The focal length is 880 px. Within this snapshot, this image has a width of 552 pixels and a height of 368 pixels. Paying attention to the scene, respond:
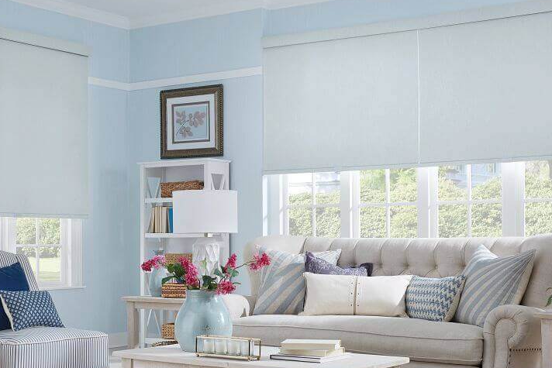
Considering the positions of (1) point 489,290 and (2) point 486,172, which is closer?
(1) point 489,290

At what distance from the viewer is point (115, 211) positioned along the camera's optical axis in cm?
734

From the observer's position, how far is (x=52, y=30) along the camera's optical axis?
6898mm

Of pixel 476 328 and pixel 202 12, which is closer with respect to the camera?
pixel 476 328

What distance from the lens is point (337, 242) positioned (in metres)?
5.54

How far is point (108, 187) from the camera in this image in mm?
7296

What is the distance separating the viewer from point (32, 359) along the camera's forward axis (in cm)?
442

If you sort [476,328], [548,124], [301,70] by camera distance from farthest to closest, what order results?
[301,70], [548,124], [476,328]

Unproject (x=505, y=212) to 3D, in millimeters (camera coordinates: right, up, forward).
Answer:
(1537, -192, 5920)

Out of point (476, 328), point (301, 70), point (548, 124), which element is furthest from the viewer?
point (301, 70)

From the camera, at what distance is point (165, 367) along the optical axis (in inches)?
154

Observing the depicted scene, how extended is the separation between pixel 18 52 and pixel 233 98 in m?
1.67

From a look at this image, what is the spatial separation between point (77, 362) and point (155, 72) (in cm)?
333

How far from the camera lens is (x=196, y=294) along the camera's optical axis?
4065 millimetres

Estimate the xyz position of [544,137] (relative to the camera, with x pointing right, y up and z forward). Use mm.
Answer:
(1720, 298, 5643)

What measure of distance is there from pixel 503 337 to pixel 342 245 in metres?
1.50

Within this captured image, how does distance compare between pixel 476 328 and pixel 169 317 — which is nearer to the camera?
pixel 476 328

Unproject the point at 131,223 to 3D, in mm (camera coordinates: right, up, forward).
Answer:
(-1222, -334, 7425)

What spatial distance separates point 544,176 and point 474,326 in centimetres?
179

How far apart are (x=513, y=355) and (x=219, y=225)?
2.24m

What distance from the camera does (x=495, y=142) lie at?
5.83 meters

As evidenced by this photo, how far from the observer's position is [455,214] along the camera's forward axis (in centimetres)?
613

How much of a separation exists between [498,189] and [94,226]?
10.6ft
